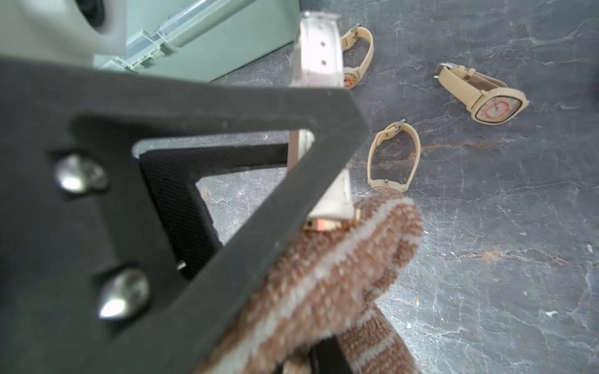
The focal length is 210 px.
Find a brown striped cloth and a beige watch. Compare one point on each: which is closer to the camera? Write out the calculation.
Brown striped cloth: pixel (317, 314), depth ≈ 5.8 cm
Beige watch: pixel (494, 103), depth ≈ 19.4 cm
Depths: 5.8 < 19.4
Closer: brown striped cloth
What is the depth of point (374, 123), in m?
0.260
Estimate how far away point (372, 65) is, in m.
0.270
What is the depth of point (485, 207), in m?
0.207
